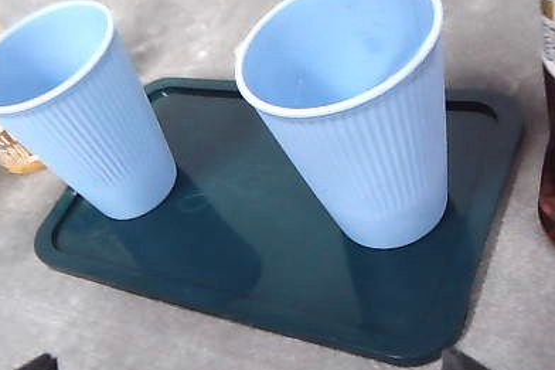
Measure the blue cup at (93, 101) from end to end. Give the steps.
Physical size ~ 12.3 cm
Edge pixels: (8, 28), (174, 171)
Apparent size = sqrt((174 - 8)**2 + (171 - 28)**2) = 219 px
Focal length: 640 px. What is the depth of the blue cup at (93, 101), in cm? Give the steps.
Distance from the camera = focal length * physical size / apparent size = 640 * 12.3 / 219 = 35.9 cm
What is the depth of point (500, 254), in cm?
29.8
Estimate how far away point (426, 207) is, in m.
0.296
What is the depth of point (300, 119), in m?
0.239
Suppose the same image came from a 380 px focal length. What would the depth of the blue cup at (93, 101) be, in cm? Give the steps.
Distance from the camera = focal length * physical size / apparent size = 380 * 12.3 / 219 = 21.3 cm
